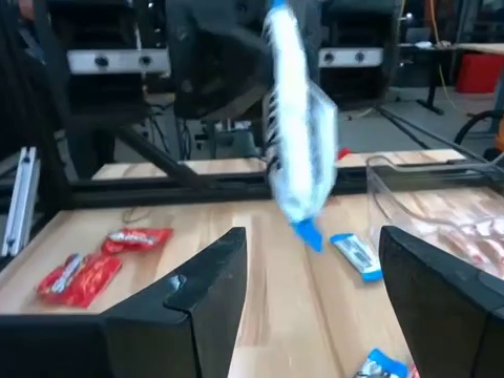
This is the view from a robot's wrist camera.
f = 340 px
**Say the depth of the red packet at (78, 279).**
384 mm

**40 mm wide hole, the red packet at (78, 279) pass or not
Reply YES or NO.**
NO

